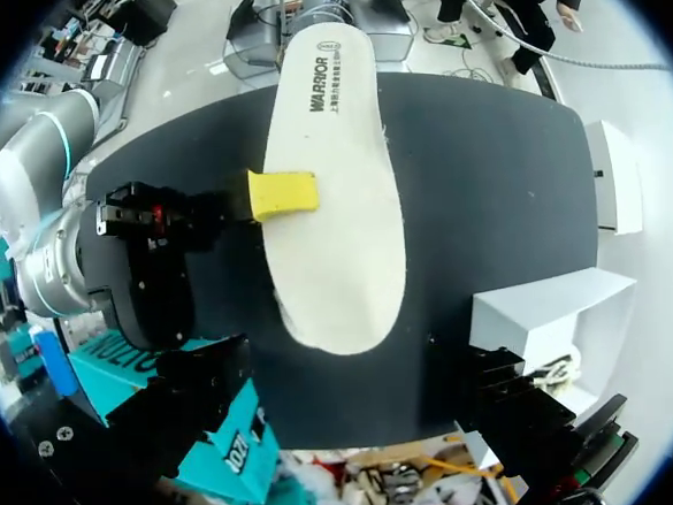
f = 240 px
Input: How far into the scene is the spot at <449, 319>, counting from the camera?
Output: 0.340 m, roughly.
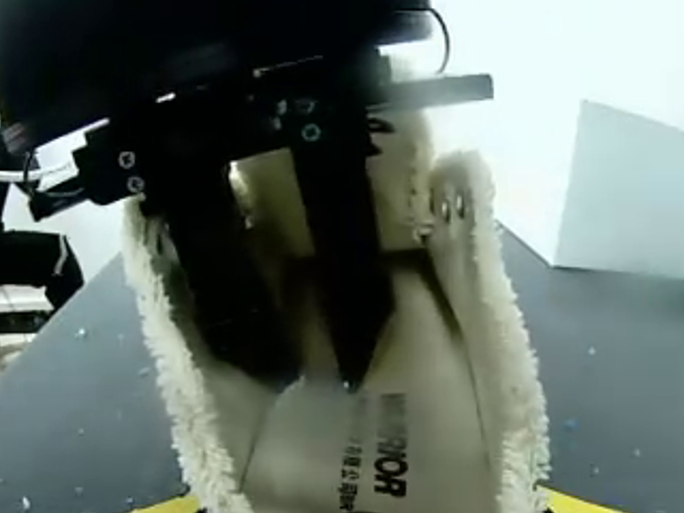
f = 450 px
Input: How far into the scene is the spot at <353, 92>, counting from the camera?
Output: 0.112 m, roughly.
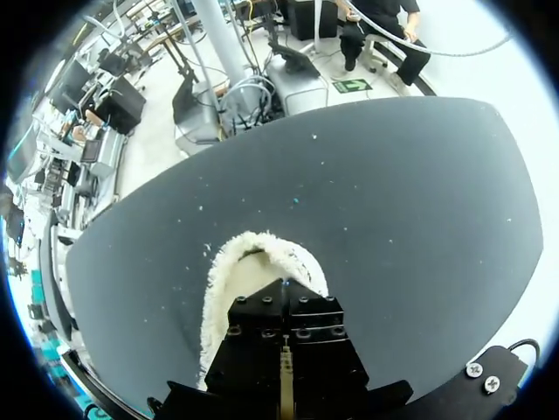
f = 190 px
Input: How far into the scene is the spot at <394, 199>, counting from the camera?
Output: 0.144 m, roughly.
